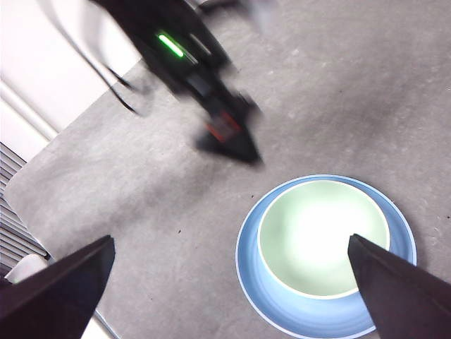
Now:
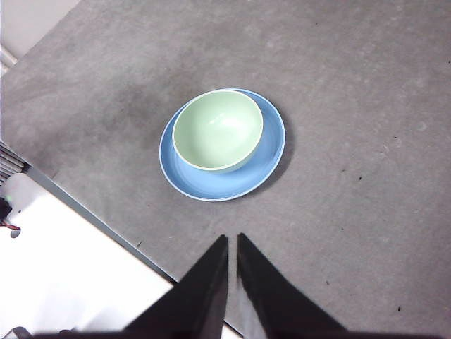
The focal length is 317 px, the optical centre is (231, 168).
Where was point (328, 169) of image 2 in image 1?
hidden
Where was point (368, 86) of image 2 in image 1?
[409, 155]
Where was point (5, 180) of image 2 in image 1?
[16, 263]
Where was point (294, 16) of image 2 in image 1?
[317, 85]
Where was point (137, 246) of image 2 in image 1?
out of view
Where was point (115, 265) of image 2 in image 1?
out of view
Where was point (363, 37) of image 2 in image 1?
[397, 102]
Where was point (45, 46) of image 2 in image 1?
[76, 127]
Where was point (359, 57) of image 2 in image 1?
[394, 123]
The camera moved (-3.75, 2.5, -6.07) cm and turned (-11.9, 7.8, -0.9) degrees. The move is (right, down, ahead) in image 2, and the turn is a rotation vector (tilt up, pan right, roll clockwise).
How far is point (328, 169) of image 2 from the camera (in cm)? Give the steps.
Match in image 1: hidden, so can't triangulate
Depth by eye: about 45.6 cm
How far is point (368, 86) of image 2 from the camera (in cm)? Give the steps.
Match in image 1: (409, 155)
Lens distortion: small
With the camera's turn undone = (409, 155) rotated by (11.9, -7.8, 0.9) degrees = (361, 93)
Parallax in x = 361 - 368 = -7 px, too small to triangulate
Depth by eye: about 50.0 cm
